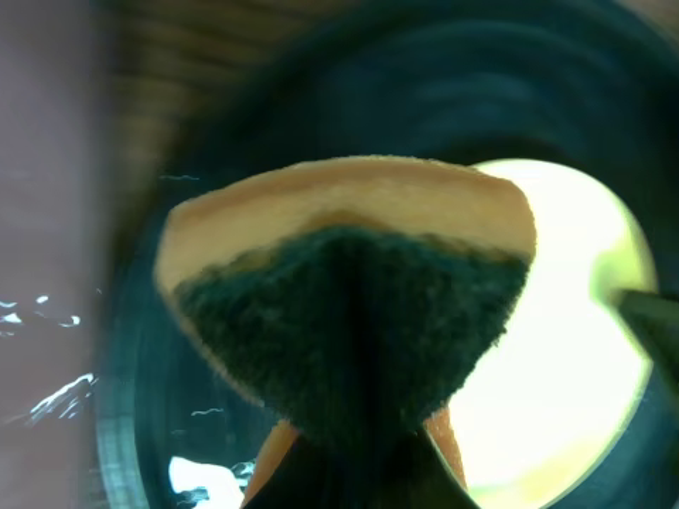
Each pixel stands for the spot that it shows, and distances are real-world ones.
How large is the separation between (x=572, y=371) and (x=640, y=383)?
58 mm

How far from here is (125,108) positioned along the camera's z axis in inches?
6.76

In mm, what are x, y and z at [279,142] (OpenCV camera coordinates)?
(-24, -46, 188)

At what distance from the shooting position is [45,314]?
175 mm

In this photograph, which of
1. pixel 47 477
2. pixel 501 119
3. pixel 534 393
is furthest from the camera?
pixel 534 393

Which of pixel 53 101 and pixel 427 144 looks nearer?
pixel 53 101

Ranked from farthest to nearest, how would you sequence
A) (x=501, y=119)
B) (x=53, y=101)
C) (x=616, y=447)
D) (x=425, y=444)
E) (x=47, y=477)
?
(x=616, y=447)
(x=501, y=119)
(x=47, y=477)
(x=53, y=101)
(x=425, y=444)

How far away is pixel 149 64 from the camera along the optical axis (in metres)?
0.171

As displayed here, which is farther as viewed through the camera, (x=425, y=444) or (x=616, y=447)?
(x=616, y=447)

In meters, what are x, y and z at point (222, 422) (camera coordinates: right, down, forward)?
(-0.050, 0.073, 0.201)

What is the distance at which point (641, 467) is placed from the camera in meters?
0.289

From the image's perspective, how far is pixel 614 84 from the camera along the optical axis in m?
0.228

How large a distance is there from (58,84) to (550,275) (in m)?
0.235

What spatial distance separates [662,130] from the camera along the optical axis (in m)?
0.247

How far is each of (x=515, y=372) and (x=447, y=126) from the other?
0.448 ft

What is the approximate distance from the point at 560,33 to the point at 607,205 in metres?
0.095

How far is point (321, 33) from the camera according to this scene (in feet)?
0.611

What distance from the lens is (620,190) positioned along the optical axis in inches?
9.70

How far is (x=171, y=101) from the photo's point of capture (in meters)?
0.176

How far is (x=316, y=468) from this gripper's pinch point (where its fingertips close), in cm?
3.3

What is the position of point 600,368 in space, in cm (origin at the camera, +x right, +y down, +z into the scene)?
(15.6, 6.8, 26.5)

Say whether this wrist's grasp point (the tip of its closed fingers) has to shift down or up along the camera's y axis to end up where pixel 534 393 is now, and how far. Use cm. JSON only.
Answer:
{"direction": "down", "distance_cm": 4.5}

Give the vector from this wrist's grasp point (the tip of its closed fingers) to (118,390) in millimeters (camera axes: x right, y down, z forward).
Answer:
(-92, 20, 91)

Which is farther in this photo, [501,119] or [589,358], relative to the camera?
[589,358]

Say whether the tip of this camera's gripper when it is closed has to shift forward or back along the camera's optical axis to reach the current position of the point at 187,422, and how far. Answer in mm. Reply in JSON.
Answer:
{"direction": "forward", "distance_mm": 100}

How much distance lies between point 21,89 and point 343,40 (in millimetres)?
117

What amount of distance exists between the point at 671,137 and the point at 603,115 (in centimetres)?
5.6
